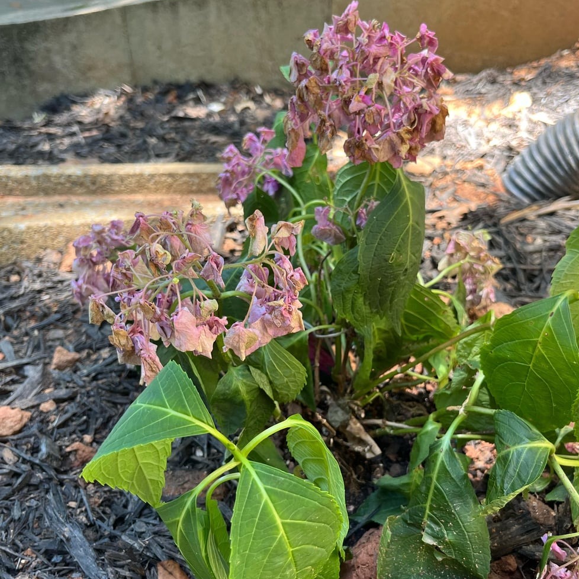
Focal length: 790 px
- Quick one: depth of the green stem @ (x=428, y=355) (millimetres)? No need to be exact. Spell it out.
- six hundred fifty-six millimetres
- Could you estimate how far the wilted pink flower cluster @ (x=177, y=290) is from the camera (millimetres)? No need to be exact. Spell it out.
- five hundred three millimetres
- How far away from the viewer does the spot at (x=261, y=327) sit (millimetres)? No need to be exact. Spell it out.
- four hundred ninety-eight millimetres
